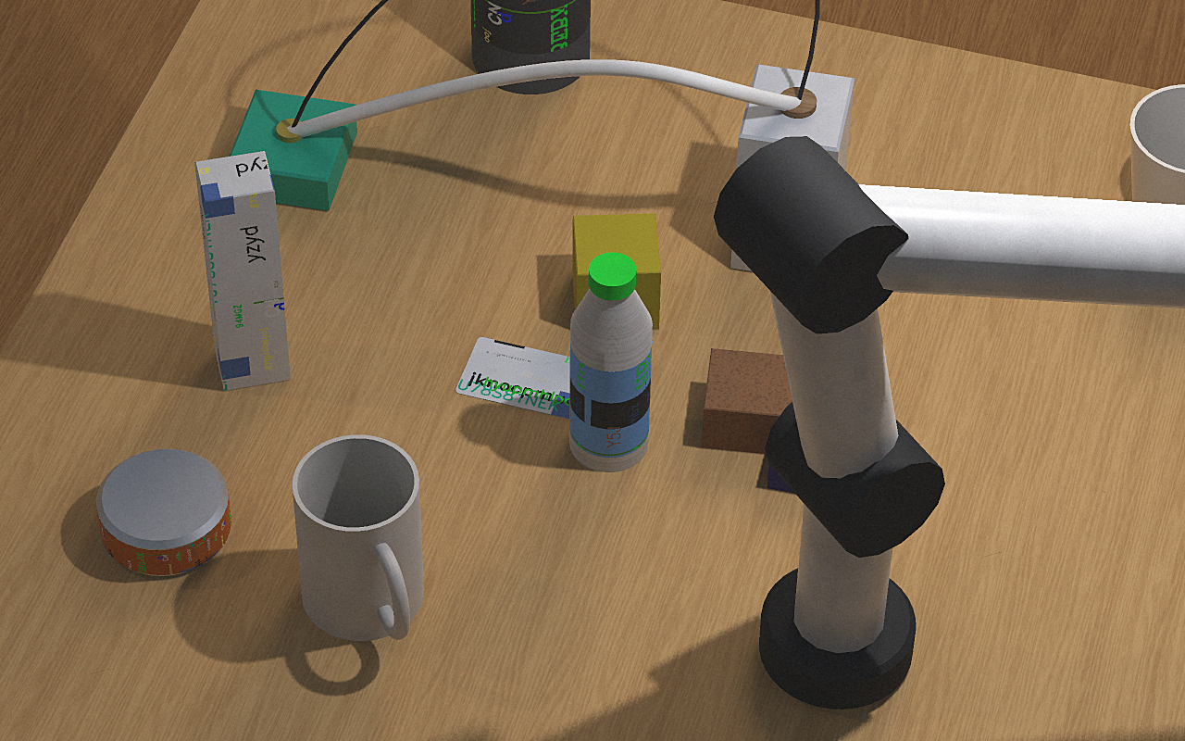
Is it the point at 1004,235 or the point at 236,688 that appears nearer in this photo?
the point at 1004,235

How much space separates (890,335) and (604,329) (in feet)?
0.874

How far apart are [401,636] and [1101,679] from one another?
0.441 meters

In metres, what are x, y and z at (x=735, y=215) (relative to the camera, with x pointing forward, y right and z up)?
(1.810, 0.077, 0.083)

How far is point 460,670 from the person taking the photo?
211.9 cm

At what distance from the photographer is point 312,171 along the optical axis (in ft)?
7.784

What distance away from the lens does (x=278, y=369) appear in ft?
7.453

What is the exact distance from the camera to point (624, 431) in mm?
2202

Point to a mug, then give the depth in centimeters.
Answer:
[360, 561], 207.5 centimeters

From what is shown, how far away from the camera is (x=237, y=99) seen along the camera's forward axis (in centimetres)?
246.9

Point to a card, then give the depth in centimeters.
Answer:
[517, 377], 228.5 centimeters

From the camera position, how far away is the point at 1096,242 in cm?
181.7

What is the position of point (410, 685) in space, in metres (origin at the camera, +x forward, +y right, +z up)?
(2.110, -0.114, -0.198)

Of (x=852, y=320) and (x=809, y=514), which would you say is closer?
(x=852, y=320)

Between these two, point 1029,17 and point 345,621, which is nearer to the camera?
point 345,621

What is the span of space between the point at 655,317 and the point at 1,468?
17.87 inches

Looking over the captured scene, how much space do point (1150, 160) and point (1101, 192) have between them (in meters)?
0.106

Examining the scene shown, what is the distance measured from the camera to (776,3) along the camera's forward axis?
3.595 metres

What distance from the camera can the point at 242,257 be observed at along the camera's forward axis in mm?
2186
